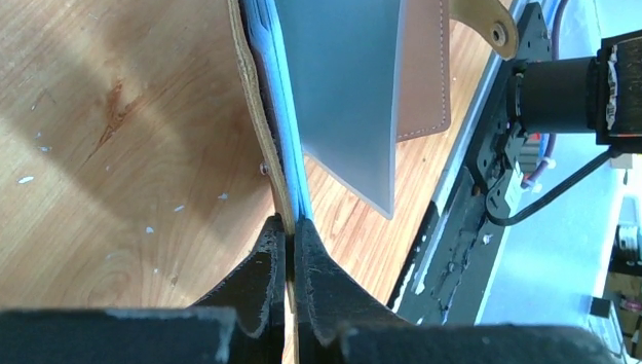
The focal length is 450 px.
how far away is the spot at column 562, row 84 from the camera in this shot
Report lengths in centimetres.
36 cm.
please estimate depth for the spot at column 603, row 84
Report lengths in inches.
13 in.
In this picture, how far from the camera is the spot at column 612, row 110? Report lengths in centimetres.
33 cm.
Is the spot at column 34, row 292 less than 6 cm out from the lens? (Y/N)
N.
